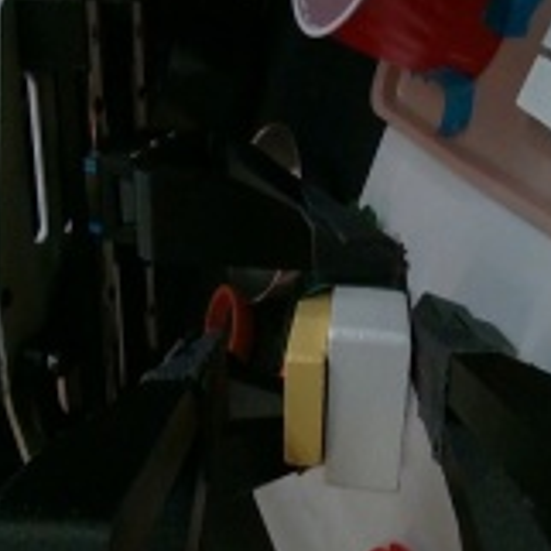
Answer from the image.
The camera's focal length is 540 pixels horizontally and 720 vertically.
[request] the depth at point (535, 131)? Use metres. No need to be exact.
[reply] ~0.29 m
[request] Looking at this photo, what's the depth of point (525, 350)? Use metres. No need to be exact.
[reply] ~0.28 m
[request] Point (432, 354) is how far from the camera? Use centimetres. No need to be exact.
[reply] ~13 cm
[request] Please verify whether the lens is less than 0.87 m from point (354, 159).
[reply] yes
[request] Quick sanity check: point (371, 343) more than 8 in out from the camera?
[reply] no
